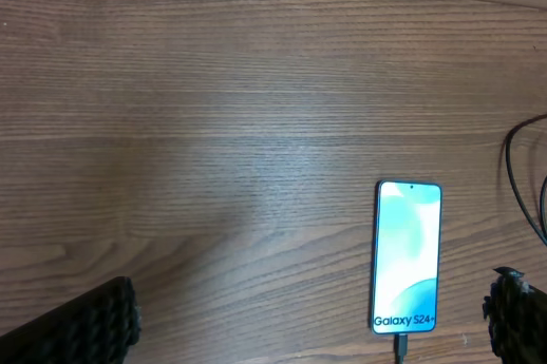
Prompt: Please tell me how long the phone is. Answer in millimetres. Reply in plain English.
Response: I'd guess 157 millimeters.

